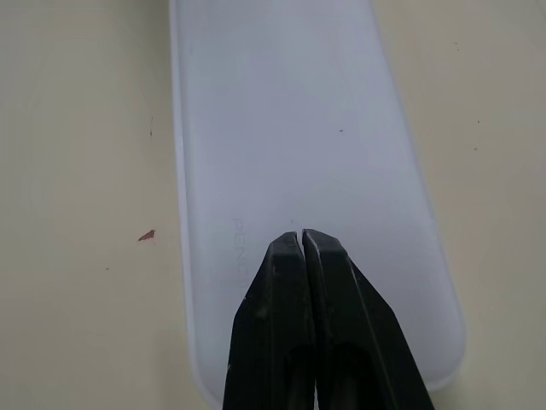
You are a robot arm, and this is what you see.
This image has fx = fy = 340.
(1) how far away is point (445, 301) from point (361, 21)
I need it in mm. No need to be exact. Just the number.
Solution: 136
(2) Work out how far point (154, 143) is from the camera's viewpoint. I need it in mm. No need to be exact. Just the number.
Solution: 145
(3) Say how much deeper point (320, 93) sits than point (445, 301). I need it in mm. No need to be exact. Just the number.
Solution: 30
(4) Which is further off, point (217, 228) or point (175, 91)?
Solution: point (175, 91)
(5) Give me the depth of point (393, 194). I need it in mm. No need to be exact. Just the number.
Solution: 133
